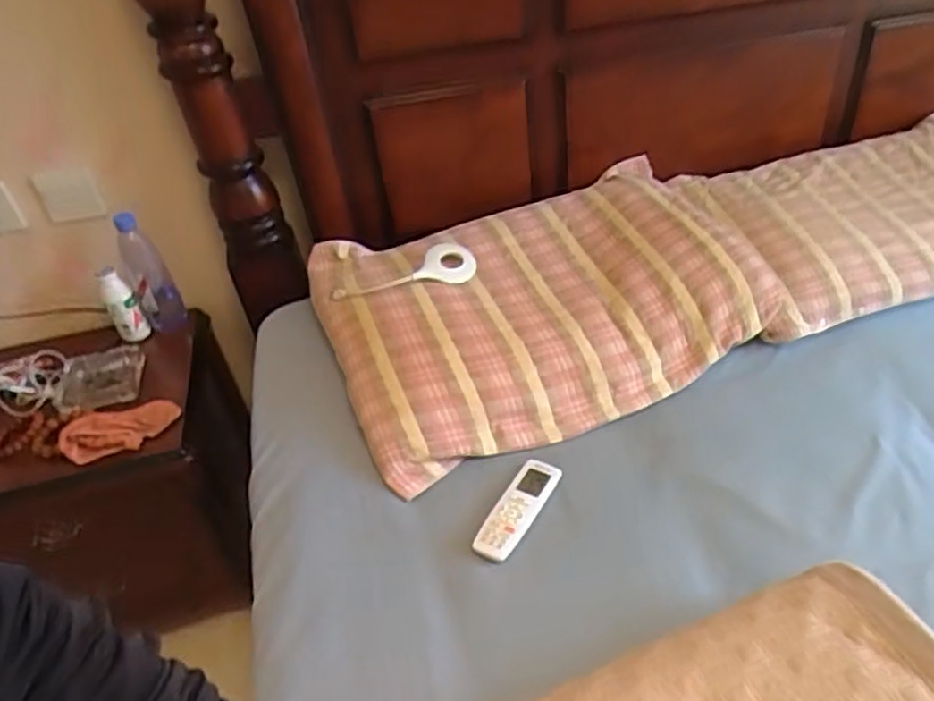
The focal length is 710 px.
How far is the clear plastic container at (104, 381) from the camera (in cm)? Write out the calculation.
Opposite edges: (54, 389), (143, 370)
True size ~ 15.2 cm
Size in pixels = sqrt((143 - 54)**2 + (389 - 370)**2) = 91 px
Distance from the camera = focal length * true size / size in pixels = 710 * 15.2 / 91 = 118.6 cm
